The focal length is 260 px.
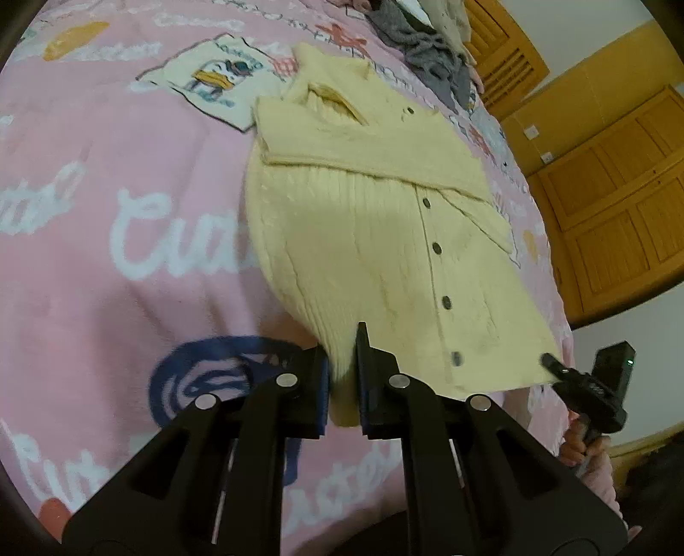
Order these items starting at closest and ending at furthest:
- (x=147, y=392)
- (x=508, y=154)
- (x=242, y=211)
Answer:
(x=147, y=392), (x=242, y=211), (x=508, y=154)

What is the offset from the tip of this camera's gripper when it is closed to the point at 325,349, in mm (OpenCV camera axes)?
(-7, -2, -29)

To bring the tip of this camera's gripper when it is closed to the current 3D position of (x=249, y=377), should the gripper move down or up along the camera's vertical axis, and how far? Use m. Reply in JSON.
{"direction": "down", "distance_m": 0.035}

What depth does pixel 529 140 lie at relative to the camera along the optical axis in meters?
1.240

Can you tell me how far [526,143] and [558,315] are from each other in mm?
1275

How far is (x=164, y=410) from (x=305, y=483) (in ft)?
0.363

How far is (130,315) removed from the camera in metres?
0.113

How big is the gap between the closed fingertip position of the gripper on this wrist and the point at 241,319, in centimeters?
7.2

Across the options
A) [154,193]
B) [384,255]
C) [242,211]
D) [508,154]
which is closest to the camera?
[154,193]

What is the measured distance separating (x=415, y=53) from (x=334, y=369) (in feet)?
2.895

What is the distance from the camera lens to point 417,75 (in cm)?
63.6

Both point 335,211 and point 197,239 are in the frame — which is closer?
point 197,239

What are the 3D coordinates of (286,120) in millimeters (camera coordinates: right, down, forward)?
(-55, -141, 220)

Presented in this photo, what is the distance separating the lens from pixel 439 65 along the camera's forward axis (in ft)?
2.015

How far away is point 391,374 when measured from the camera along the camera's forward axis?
8.7 cm

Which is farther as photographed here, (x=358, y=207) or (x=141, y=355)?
(x=358, y=207)

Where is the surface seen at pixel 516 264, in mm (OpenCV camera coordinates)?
(382, -10, 493)

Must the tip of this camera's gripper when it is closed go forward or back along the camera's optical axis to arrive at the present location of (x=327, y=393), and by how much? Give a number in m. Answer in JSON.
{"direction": "back", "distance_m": 0.052}

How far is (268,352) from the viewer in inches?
6.39

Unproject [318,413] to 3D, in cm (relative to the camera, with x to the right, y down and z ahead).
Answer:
(-0.7, 4.3, 6.9)

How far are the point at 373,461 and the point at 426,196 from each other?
0.303m

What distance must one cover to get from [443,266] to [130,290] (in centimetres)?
29.2

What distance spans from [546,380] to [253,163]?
0.402m

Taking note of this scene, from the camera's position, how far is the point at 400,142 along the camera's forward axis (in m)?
0.321

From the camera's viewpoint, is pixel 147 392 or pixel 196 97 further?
pixel 196 97

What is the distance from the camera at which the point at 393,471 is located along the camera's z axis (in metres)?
0.183

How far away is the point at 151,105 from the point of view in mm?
155
